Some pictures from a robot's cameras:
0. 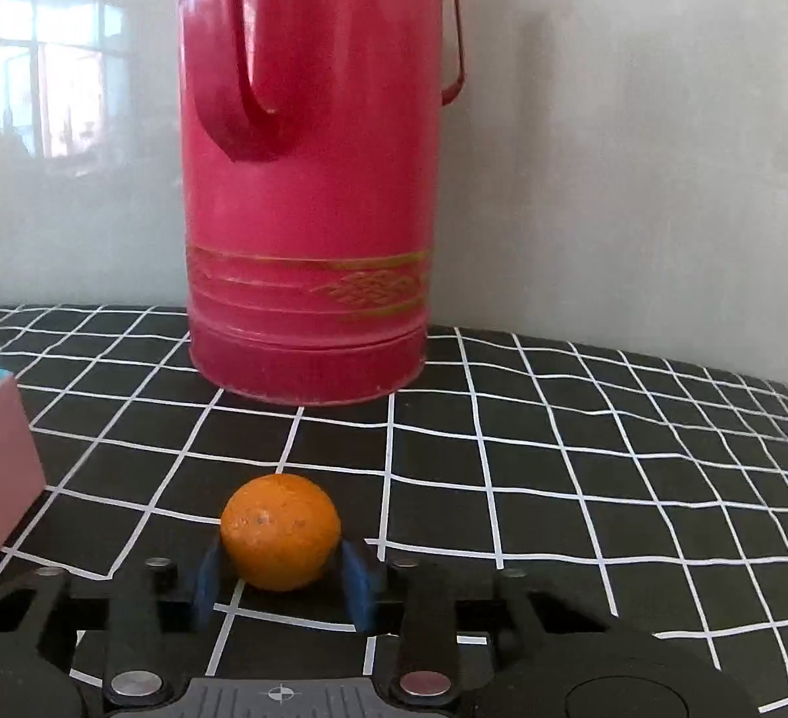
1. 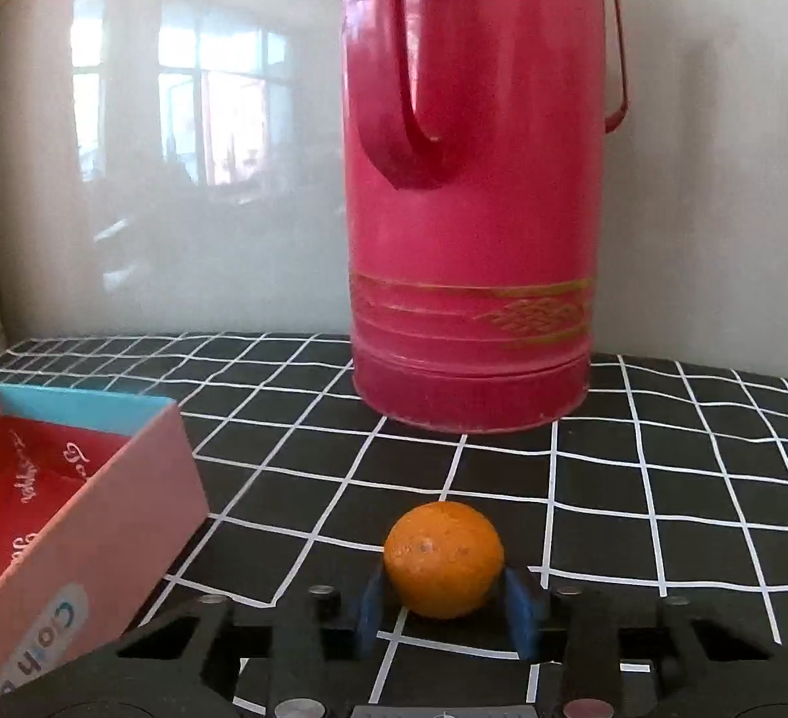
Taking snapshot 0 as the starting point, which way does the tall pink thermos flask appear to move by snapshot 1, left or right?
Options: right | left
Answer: right
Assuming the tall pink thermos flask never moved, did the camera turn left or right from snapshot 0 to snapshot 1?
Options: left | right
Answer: left
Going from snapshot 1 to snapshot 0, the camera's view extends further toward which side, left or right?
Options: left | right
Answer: right
